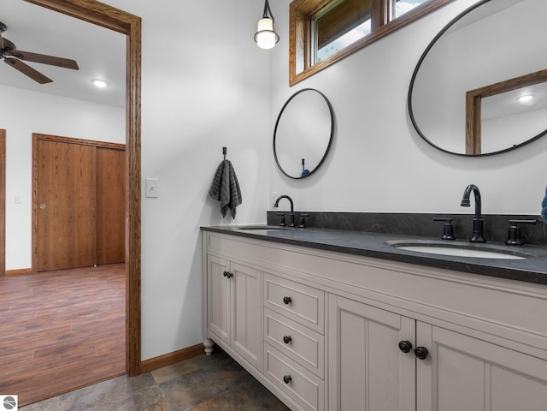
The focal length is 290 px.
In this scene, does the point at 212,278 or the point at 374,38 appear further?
the point at 212,278

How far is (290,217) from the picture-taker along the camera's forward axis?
2104 mm

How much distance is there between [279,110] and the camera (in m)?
2.28

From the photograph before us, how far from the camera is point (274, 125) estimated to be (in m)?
2.30

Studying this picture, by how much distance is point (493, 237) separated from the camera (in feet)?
3.73

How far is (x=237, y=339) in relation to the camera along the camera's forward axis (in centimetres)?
163

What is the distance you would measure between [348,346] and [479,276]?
51cm

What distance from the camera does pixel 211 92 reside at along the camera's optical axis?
206 centimetres

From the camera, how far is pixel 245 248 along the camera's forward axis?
61.5 inches

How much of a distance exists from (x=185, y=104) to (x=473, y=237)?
1800 mm

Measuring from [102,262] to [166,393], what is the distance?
3777 mm

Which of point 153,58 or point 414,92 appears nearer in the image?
point 414,92

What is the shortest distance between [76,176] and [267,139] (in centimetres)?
361

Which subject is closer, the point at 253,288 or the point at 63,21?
the point at 253,288

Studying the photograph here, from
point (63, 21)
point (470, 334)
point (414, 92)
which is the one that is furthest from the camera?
point (63, 21)

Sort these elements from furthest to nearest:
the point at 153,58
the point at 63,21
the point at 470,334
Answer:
the point at 63,21 → the point at 153,58 → the point at 470,334

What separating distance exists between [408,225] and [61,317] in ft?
9.47

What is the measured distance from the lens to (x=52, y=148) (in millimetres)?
4184

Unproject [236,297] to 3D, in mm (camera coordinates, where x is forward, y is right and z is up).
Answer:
(1642, -213, -527)

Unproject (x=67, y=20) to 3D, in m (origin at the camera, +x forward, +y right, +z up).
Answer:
(2.52, -1.81, 1.63)

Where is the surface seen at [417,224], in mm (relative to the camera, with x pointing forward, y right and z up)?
(1386, 697, -93)

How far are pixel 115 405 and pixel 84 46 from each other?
3.29 m

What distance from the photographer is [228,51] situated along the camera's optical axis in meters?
2.13
